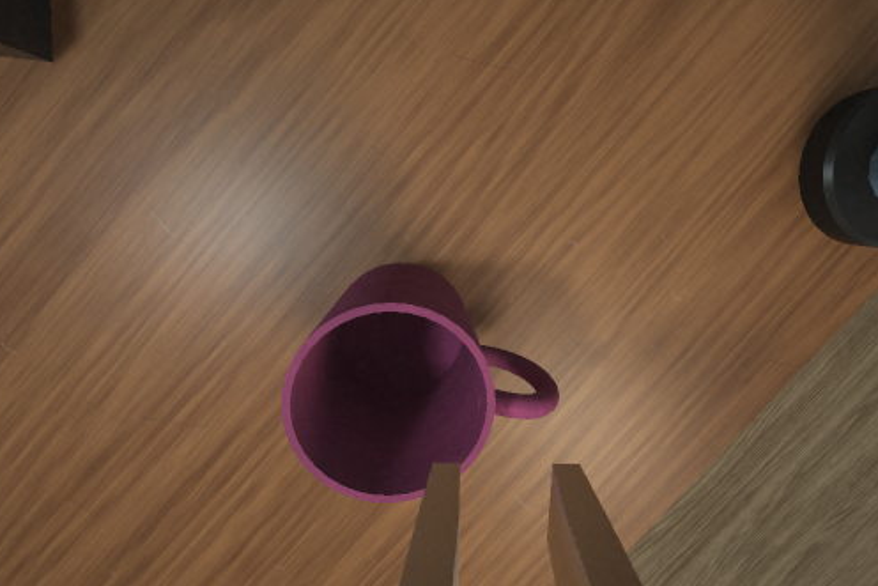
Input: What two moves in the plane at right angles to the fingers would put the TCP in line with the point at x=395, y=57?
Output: Move 45 mm to the left and 120 mm up.
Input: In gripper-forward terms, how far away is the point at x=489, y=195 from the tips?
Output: Roughly 168 mm.
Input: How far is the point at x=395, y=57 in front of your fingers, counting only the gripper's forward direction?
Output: Still 173 mm.
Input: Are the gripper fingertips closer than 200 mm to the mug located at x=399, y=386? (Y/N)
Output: Y
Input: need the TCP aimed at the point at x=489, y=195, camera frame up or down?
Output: Shift up, then it points at the point at x=489, y=195.
